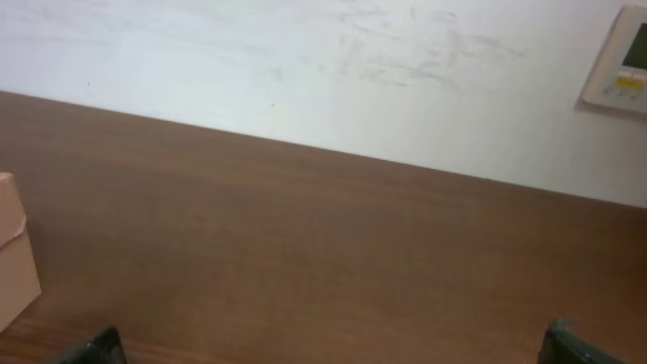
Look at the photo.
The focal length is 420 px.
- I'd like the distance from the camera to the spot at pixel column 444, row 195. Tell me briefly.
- Roughly 556 millimeters.
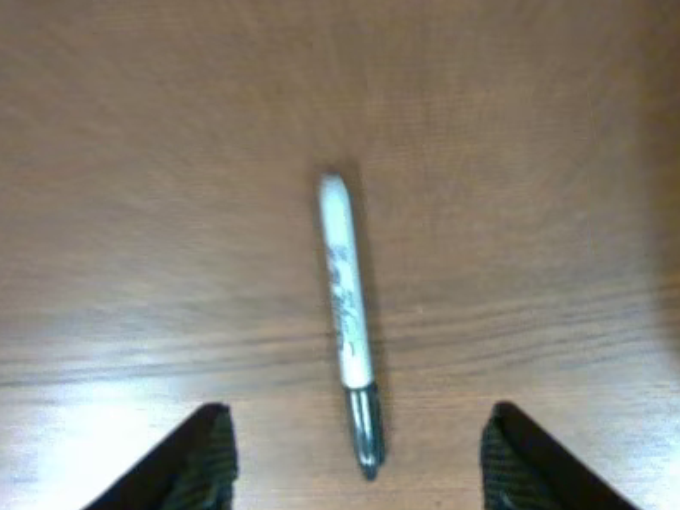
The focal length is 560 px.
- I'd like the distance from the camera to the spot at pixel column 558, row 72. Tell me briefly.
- Roughly 193 millimeters.
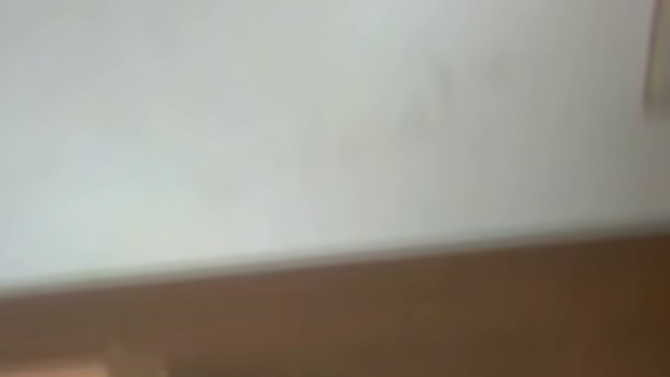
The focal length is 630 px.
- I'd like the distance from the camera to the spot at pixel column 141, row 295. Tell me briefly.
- Roughly 647 millimeters.
